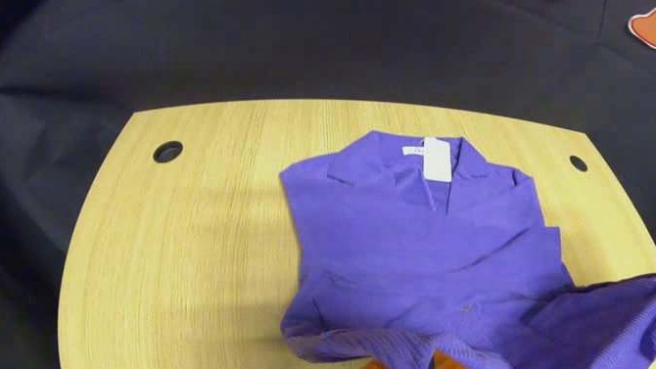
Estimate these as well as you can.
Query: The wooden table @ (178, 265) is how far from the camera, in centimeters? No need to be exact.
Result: 40 centimeters
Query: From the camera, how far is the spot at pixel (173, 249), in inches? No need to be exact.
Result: 16 inches
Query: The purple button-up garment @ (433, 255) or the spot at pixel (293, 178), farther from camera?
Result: The spot at pixel (293, 178)
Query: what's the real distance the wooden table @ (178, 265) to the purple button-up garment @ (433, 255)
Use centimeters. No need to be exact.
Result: 36 centimeters
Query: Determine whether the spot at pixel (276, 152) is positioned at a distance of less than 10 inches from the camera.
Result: No
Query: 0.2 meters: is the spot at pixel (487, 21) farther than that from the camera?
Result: Yes
